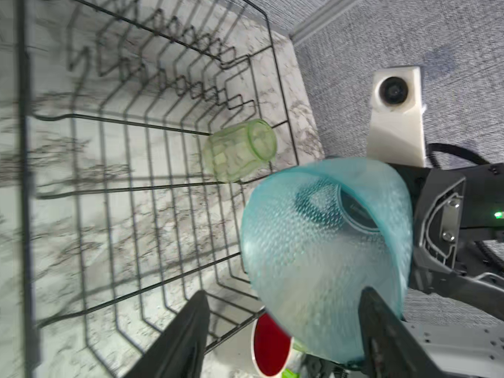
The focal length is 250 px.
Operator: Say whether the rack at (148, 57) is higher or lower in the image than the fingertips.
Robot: In the image, the rack at (148, 57) appears higher than the fingertips.
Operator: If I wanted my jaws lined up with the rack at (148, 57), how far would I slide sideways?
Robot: For the rack: 203 mm left.
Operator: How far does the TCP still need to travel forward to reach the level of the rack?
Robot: Looks like 350 mm.
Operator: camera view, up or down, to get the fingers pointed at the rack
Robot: Nudge it up.
